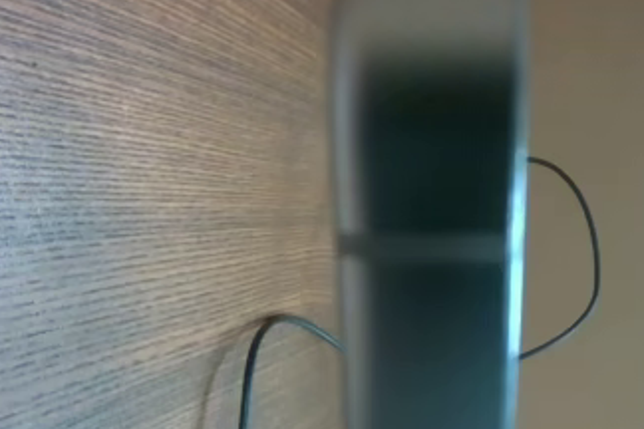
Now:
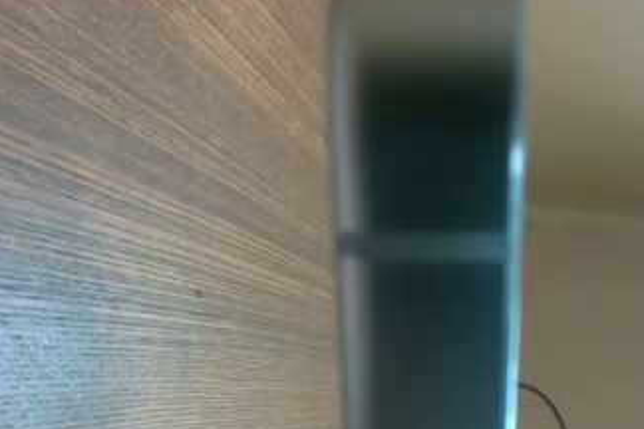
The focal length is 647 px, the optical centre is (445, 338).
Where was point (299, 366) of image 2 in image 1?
[171, 104]
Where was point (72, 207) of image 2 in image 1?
out of view
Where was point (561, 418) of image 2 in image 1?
[583, 209]
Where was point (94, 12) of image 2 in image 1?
out of view
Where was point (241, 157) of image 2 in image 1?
out of view
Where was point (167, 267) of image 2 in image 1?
out of view
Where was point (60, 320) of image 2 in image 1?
out of view
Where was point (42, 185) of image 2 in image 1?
out of view
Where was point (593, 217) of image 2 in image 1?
out of view
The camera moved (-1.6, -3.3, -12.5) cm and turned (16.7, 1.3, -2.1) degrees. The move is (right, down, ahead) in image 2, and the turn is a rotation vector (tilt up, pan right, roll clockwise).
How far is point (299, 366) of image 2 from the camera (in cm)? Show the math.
Same point in image 1: (171, 104)
Lens distortion: small
With the camera's turn undone = (171, 104) rotated by (-16.7, -1.3, 2.1) degrees = (176, 291)
Parallax in x = 176 - 299 = -123 px
Pixels from centre = 176 - 445 = -269 px
Depth = (focal length * move right - pixels from centre * move ahead) / parallax = (647 * (-1.6) - (-269) * (-12.5)) / (-123) = (-1035.2 - 3362.5) / (-123) = -4397.7 / (-123) = 35.8 cm
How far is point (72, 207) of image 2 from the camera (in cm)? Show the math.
Same point in image 1: out of view, so can't triangulate
Estimated depth ≈ 18.3 cm
